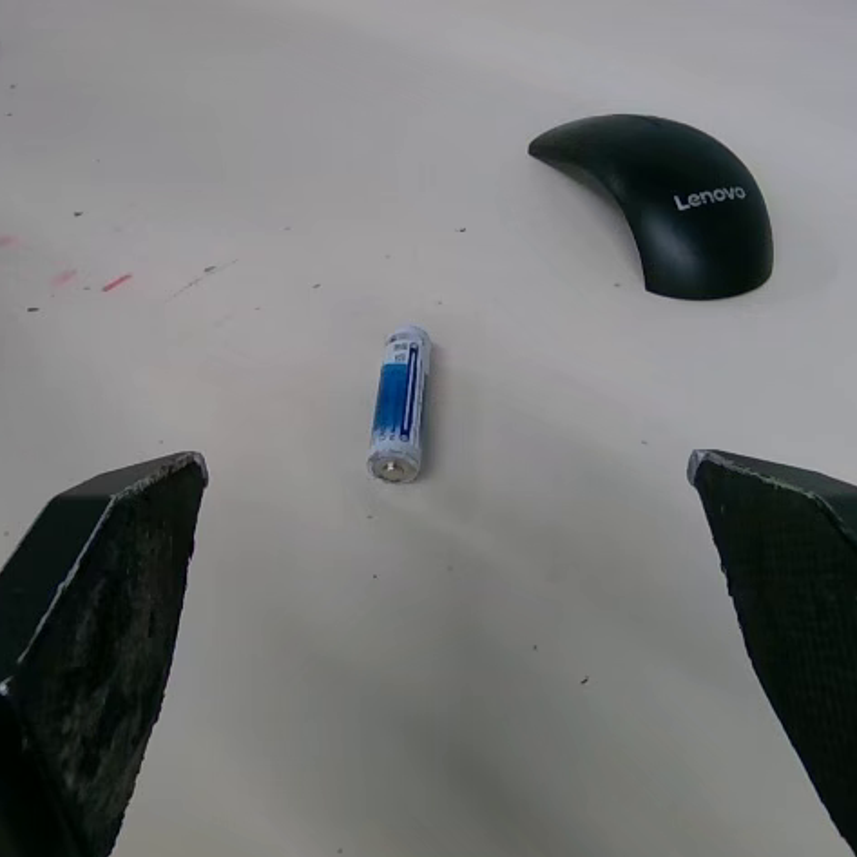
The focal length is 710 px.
> Need depth of the battery from the camera. I need it in inches.
7.4in
> Planning a pinch grasp on the battery: how wide is it? I need it in inches.
0.5in
